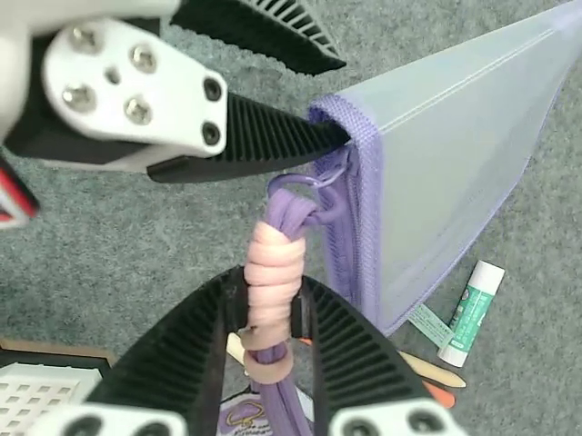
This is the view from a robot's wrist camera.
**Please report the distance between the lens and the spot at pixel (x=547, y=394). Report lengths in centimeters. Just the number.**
33.6

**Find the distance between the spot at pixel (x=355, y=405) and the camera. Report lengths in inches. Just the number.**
3.2

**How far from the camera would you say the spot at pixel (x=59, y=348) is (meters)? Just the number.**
0.253

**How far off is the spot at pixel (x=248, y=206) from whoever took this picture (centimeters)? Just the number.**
26.4

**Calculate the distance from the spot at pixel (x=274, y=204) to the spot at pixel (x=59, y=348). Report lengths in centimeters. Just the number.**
21.2

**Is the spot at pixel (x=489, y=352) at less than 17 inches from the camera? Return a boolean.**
true

